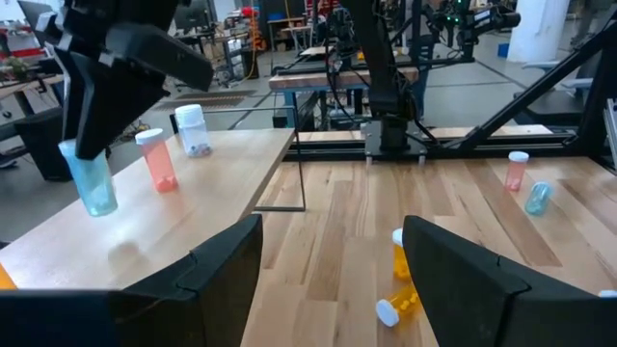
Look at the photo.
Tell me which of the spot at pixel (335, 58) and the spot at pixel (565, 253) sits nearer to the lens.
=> the spot at pixel (565, 253)
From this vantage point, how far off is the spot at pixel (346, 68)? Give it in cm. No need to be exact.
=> 176 cm
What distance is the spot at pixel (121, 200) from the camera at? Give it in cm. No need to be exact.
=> 32 cm
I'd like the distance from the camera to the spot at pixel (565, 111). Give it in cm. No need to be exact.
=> 191 cm
